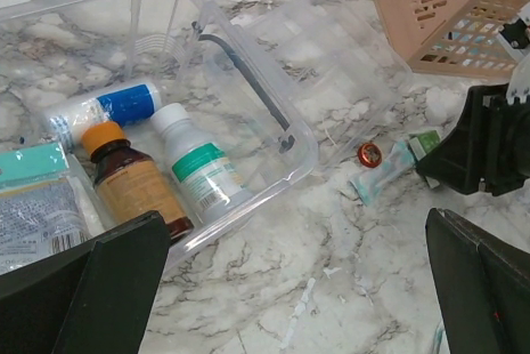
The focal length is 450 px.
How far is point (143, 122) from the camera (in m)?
0.355
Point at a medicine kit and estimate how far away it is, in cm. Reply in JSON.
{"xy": [236, 111], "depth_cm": 41.7}
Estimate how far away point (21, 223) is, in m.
0.262
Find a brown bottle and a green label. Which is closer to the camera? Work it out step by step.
Brown bottle: pixel (129, 183), depth ≈ 30.1 cm
Green label: pixel (205, 154), depth ≈ 33.3 cm
Depths: 30.1 < 33.3
Answer: brown bottle
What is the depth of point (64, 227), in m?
0.272
